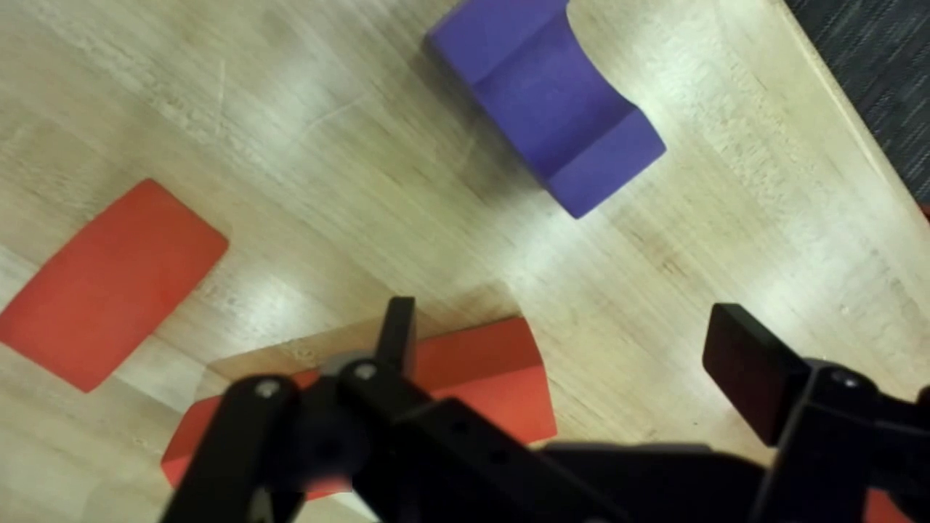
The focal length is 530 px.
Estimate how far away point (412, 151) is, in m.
0.200
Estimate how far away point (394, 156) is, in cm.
20.0
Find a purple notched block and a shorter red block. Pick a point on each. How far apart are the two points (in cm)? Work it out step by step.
Purple notched block: pixel (552, 102), depth ~ 17.8 cm
Shorter red block: pixel (112, 290), depth ~ 17.3 cm
Gap in the image plane ~ 15.6 cm
Depth gap = 17.8 - 17.3 = 0.5 cm
Straight-line distance = sqrt(gap in the image plane**2 + depth gap**2) = sqrt(15.6**2 + 0.5**2) = 15.6 cm
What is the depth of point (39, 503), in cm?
24.5
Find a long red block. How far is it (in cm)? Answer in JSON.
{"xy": [502, 393], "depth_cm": 19.8}
